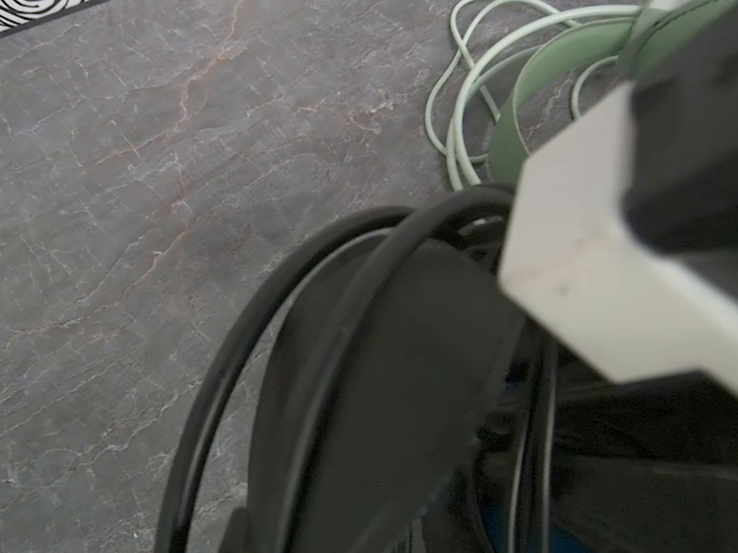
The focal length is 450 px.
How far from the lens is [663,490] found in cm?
11.5

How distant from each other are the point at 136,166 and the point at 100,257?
7.4 centimetres

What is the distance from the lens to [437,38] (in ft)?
1.29

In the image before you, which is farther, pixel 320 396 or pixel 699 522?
pixel 699 522

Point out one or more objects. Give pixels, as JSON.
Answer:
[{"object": "thin black cable", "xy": [258, 315]}, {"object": "headband", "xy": [354, 391]}]

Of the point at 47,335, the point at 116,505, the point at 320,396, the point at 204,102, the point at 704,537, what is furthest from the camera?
the point at 204,102

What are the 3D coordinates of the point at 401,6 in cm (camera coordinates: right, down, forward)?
(2.3, -22.2, 40.7)

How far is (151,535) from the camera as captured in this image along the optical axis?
8.55 inches

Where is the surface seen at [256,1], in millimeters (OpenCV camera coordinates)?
(-104, -234, 392)

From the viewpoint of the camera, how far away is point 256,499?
74 millimetres

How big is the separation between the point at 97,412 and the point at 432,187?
0.26 m

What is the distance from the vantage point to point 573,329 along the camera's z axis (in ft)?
0.23

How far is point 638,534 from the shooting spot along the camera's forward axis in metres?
0.12

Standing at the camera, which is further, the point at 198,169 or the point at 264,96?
the point at 264,96

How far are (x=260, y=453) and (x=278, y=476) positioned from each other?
1.1 centimetres

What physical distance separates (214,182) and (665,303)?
0.974 feet

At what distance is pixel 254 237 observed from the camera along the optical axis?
29.6 cm

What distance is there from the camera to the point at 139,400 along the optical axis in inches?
9.55
